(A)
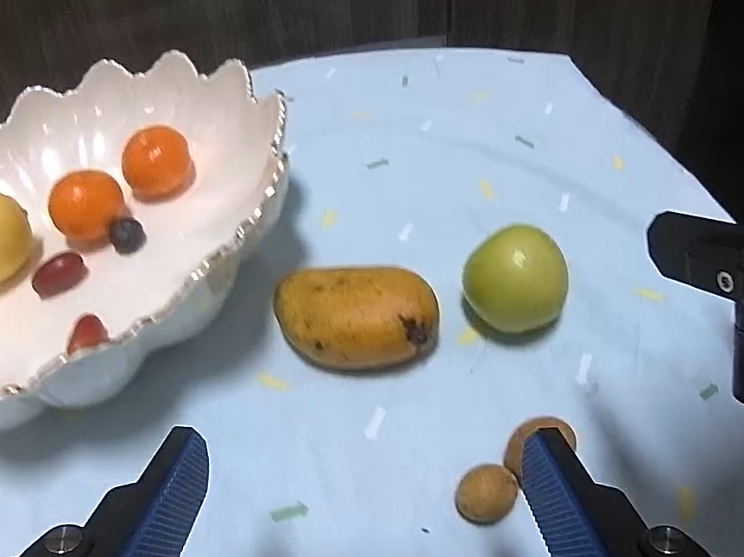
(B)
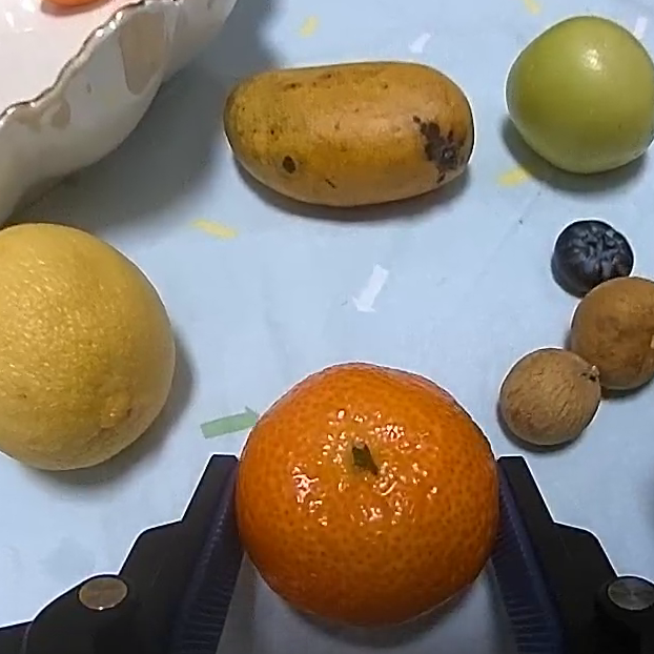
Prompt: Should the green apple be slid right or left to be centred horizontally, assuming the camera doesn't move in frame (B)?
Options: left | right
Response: left

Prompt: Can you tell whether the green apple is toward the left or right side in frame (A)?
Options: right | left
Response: right

